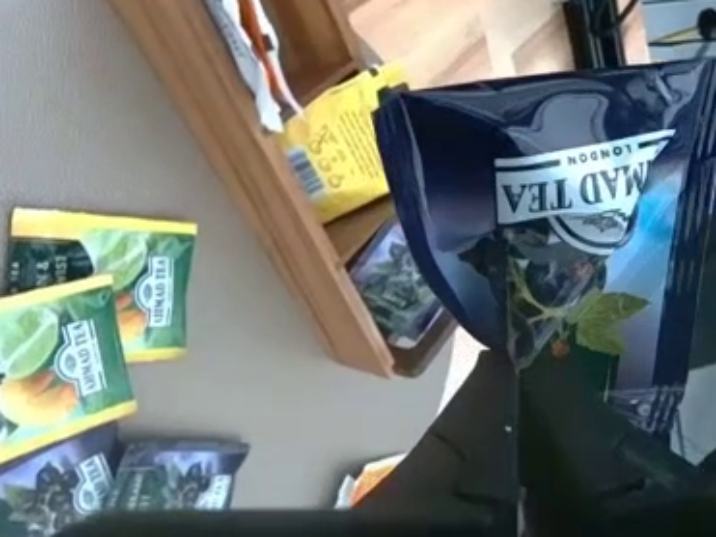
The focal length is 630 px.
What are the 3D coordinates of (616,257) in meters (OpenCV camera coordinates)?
(0.041, -0.002, 0.095)

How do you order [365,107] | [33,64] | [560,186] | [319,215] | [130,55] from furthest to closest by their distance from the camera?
[319,215]
[365,107]
[130,55]
[33,64]
[560,186]

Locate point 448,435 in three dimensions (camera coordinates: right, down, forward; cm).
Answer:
(1.1, 1.9, 7.1)

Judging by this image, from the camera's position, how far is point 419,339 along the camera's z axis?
0.370 metres

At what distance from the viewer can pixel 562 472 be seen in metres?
0.069

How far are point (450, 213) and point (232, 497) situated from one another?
0.298 meters

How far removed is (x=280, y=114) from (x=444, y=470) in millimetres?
236

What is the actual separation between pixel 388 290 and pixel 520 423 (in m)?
0.280

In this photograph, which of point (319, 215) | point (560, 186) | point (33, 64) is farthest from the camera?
point (319, 215)

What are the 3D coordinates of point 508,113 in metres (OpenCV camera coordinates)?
(0.023, -0.024, 0.093)

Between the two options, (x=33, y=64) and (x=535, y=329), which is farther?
(x=33, y=64)

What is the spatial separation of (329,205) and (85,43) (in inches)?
5.17

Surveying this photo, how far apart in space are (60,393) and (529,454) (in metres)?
0.242

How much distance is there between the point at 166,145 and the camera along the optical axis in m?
0.305

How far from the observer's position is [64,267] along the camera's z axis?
0.905 feet

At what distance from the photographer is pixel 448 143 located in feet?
0.314

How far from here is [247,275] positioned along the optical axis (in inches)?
13.54

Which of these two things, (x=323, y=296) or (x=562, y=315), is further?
(x=323, y=296)

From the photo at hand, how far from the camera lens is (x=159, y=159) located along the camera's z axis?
30.3cm

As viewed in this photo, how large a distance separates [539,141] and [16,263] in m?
0.235

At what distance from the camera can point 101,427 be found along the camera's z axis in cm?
29.2

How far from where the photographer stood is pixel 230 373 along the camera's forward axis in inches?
13.51

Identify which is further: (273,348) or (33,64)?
(273,348)
